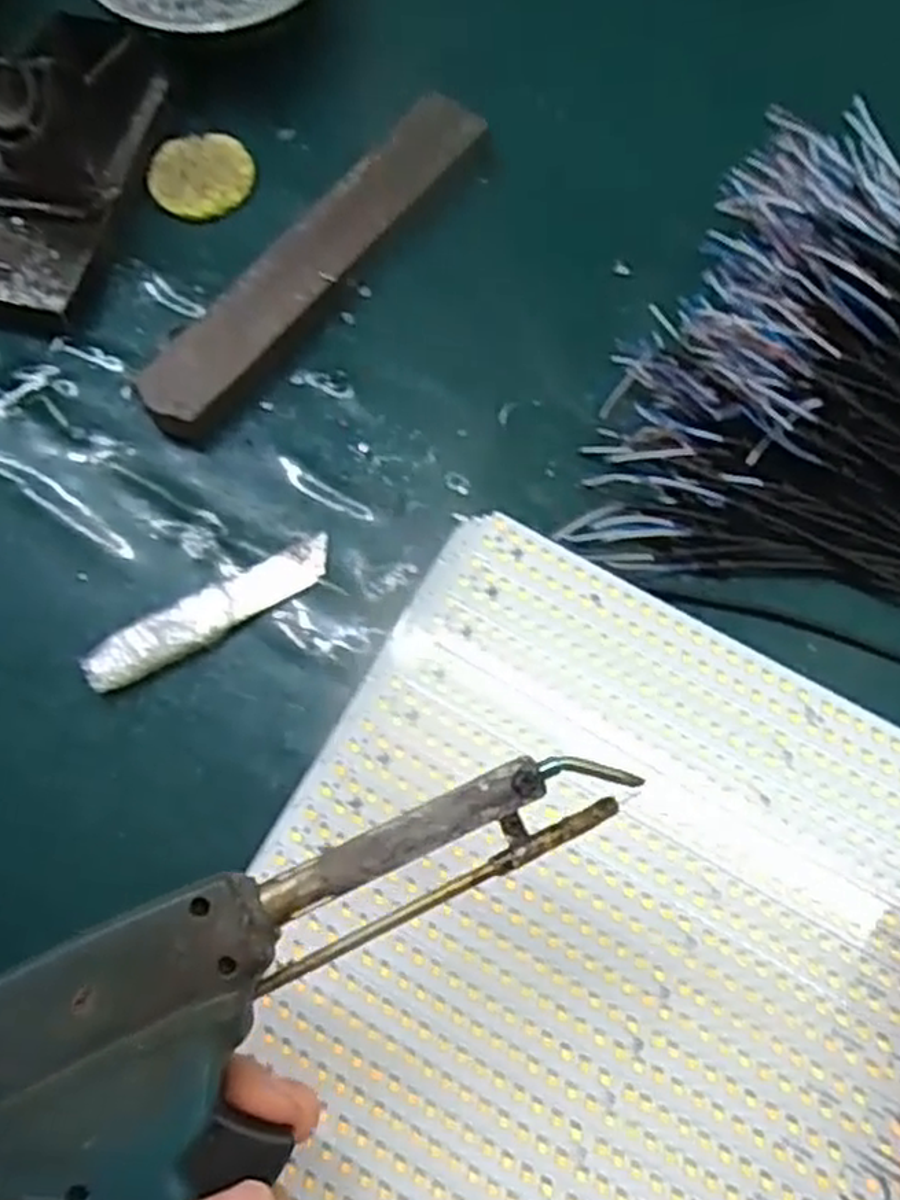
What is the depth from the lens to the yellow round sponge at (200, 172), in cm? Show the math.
Opposite edges: (145, 177), (256, 177)
Actual size parallel to the image plane ≈ 5.1 cm
Apparent size = 256 - 145 = 111 px
Focal length ≈ 950 px
Distance = focal length × actual size / apparent size = 950 × 5.1 / 111 = 43.6 cm
